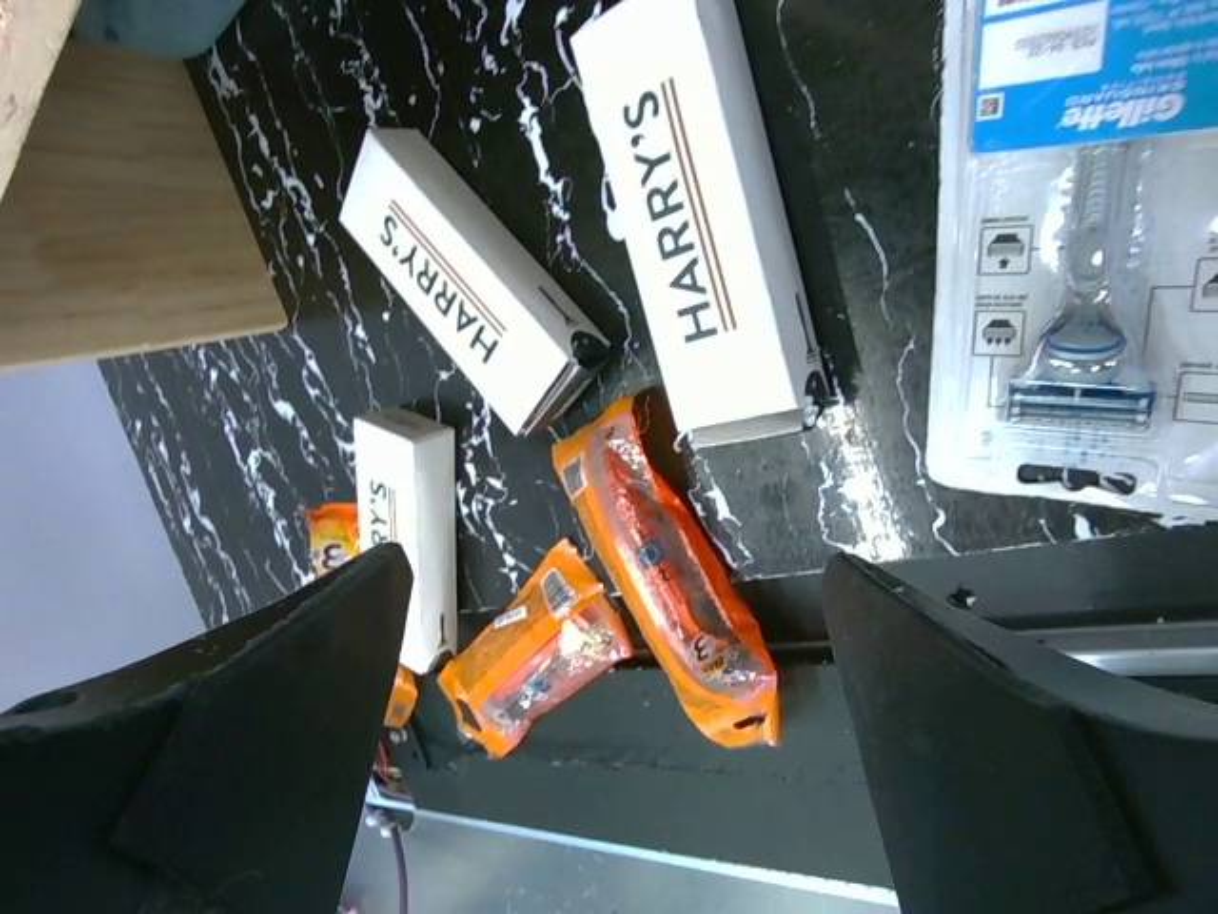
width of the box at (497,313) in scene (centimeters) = 6.4
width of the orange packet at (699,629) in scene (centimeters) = 4.9
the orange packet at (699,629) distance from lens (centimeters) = 35.0
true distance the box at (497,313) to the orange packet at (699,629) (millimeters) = 178
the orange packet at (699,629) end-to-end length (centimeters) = 17.6
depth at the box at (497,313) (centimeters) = 35.7
